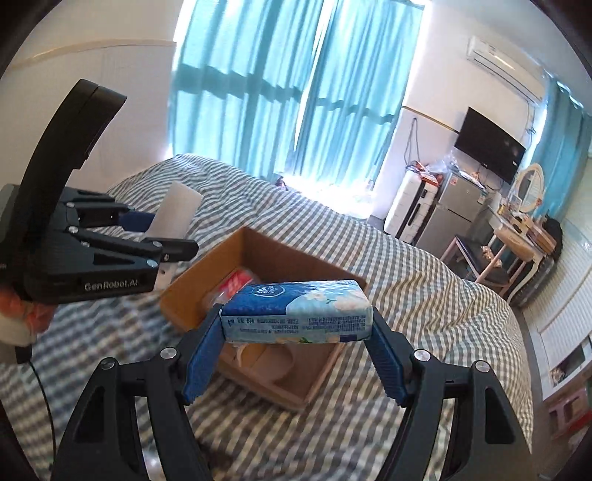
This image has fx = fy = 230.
### is the tissue pack closer than 0.074 meters to the camera
True or false?
false

### Tell me which of point x=215, y=335 and point x=375, y=376 sits nearer to the lens. Reply in plain English.
Point x=215, y=335 sits closer.

### If I'm looking through this camera, how far away is point x=457, y=200? [m] Reply in plain English.
Maybe 1.499 meters.

